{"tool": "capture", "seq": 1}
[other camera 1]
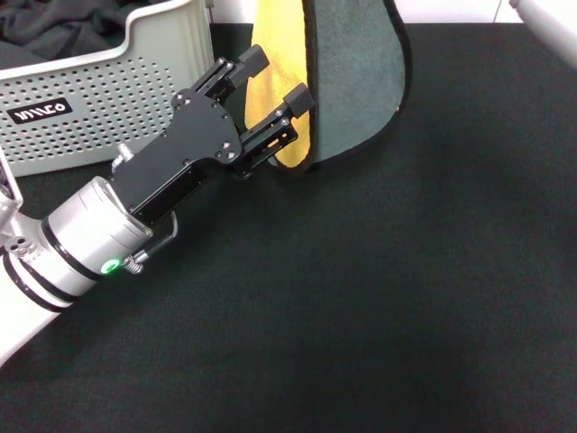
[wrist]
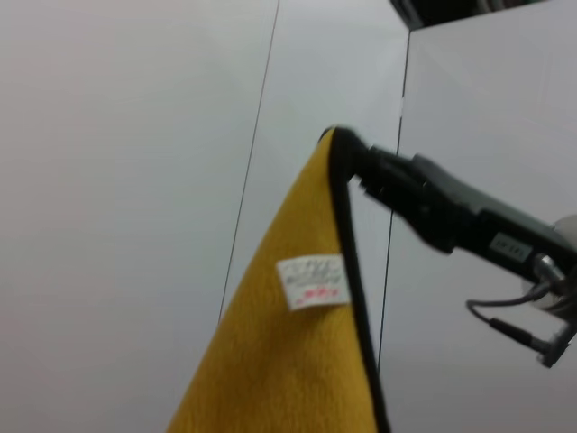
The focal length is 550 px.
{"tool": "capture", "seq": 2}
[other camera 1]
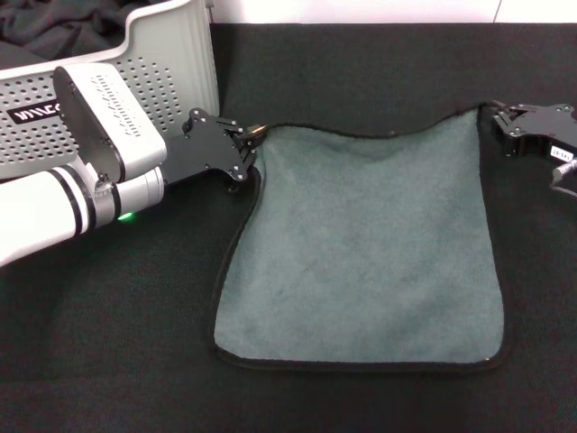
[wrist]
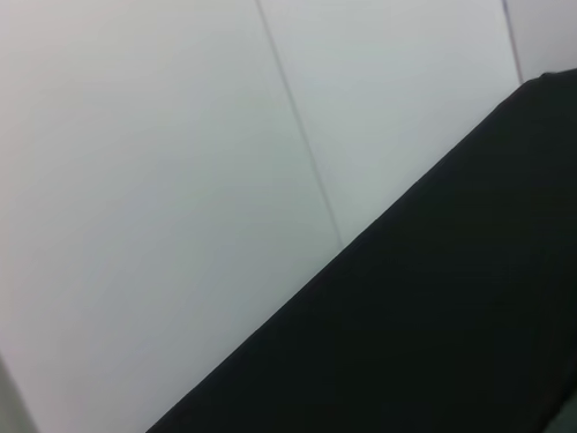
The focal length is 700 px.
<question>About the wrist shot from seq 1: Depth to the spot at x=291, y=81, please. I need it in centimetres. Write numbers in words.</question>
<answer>Seventy-nine centimetres.</answer>
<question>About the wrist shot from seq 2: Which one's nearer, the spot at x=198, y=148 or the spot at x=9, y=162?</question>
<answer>The spot at x=9, y=162.</answer>
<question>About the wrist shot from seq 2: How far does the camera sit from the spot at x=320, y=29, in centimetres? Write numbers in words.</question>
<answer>Fifty-three centimetres.</answer>
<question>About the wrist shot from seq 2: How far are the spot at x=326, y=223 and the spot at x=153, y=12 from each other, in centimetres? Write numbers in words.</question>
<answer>Twenty centimetres.</answer>
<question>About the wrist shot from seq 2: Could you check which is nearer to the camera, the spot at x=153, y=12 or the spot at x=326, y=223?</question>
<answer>The spot at x=153, y=12.</answer>
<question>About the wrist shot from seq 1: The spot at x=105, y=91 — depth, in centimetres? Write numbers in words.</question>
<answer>Fifty-three centimetres.</answer>
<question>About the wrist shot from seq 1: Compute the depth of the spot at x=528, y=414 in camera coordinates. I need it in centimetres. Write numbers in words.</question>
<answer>Seventy-seven centimetres.</answer>
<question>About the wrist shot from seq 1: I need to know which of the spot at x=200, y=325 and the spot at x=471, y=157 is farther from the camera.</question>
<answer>The spot at x=471, y=157.</answer>
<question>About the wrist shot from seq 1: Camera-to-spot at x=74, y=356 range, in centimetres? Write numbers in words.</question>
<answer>Forty-seven centimetres.</answer>
